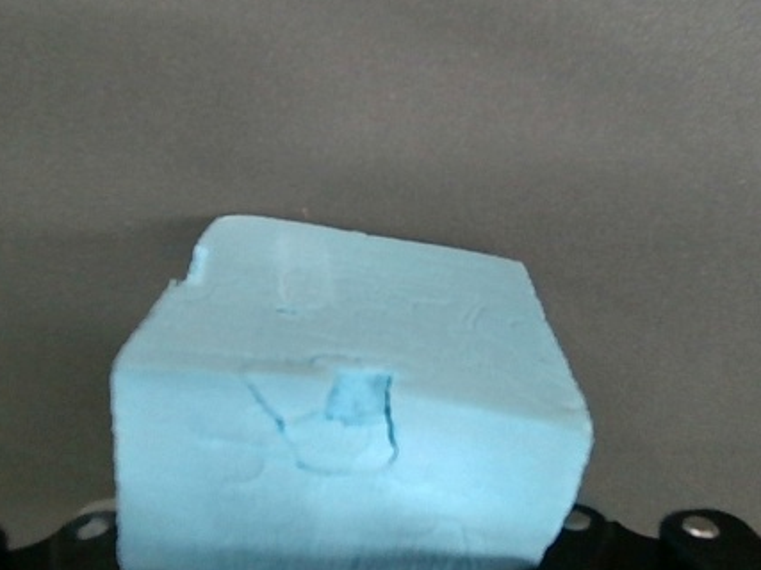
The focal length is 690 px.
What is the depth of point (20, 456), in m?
0.15
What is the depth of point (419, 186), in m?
0.14
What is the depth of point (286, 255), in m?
0.12
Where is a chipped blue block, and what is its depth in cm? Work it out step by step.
Pixel: (351, 428)
Endpoints: (114, 430), (590, 430)
Apparent size = 590 - 114 = 476 px
True size ~ 6.2 cm
Distance = focal length * true size / apparent size = 690 * 6.2 / 476 = 9.0 cm
